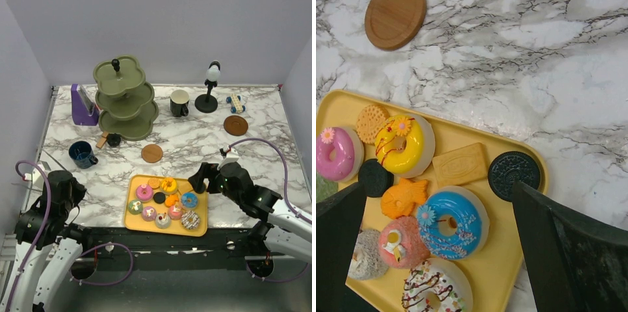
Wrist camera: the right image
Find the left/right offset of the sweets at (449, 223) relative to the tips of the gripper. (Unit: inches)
0.3 to the right
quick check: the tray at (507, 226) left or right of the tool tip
right
